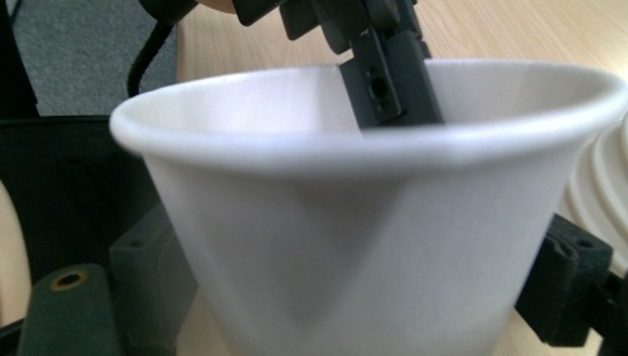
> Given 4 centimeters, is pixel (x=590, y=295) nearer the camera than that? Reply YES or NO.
NO
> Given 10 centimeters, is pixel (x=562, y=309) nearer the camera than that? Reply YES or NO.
YES
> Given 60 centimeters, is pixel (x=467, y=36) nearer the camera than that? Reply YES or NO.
YES
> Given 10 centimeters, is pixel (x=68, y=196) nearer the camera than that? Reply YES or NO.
NO
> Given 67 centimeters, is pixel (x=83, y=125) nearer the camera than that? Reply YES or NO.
YES
